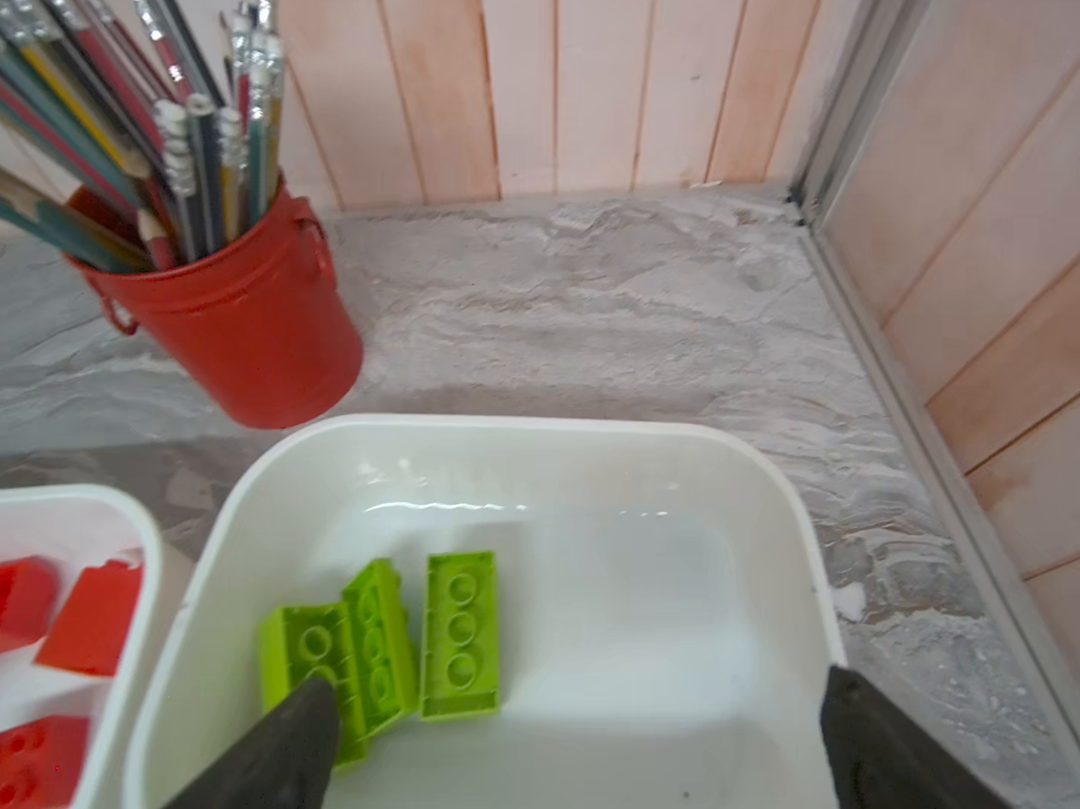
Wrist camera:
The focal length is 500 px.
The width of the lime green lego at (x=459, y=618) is 3.2 centimetres.
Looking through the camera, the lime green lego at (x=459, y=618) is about 22.3 centimetres away.
